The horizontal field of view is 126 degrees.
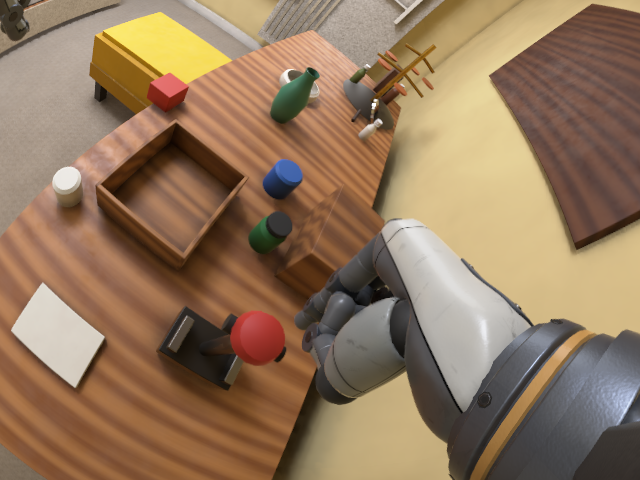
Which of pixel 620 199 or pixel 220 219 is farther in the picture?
pixel 220 219

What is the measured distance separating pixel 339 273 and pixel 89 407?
0.449 meters

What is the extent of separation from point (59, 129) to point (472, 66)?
238.3cm

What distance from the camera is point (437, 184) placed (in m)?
0.898

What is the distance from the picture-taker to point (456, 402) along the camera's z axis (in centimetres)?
6.0

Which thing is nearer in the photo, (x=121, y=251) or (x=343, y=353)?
(x=343, y=353)

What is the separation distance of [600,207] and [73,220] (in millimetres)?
907

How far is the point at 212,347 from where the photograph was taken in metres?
0.319

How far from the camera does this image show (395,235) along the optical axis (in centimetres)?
12.4

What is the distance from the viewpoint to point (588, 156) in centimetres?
39.0

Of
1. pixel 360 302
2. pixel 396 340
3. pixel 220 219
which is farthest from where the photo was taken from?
pixel 220 219

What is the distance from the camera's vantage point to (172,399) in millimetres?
376

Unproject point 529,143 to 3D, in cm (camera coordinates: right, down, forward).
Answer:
(55.9, -25.7, 60.3)

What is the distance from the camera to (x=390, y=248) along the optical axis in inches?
4.78

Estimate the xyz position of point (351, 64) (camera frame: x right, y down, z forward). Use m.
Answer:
(0.161, -0.898, 1.292)

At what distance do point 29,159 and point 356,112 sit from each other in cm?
166.0

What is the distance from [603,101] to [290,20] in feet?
7.711

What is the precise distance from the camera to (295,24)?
1.957 meters

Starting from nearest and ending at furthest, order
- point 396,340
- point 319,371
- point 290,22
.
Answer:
1. point 396,340
2. point 319,371
3. point 290,22

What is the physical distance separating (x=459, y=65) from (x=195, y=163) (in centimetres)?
181.8

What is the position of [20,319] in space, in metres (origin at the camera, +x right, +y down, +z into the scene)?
(-0.454, 0.121, 0.258)

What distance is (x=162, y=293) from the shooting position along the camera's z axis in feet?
1.436

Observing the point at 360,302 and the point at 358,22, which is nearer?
the point at 360,302
